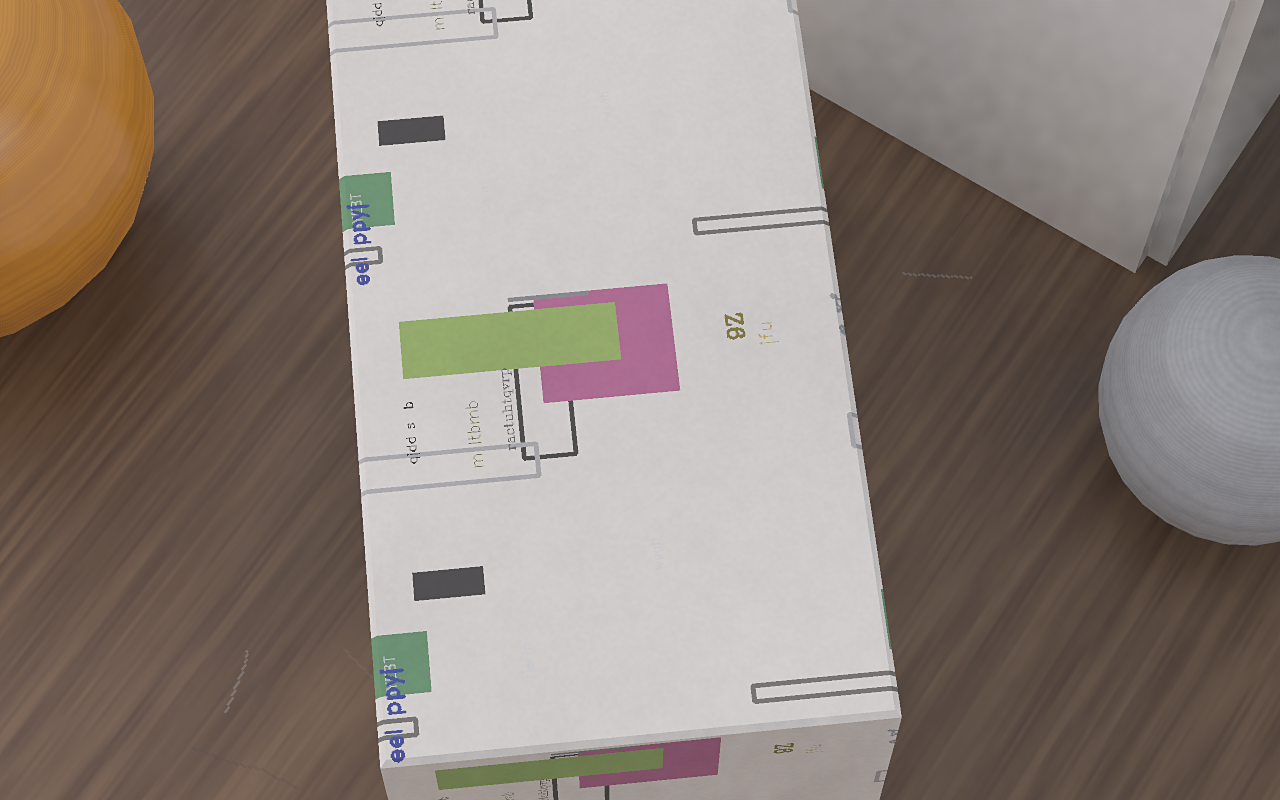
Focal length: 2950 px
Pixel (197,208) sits 47.2 cm from the camera.
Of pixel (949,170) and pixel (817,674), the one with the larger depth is pixel (949,170).
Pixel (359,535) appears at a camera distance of 44.9 cm.
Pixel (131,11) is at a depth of 48.7 cm.
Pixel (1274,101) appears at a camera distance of 48.0 cm.
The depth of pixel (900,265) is 46.8 cm.
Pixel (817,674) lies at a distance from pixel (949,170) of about 13.4 cm.
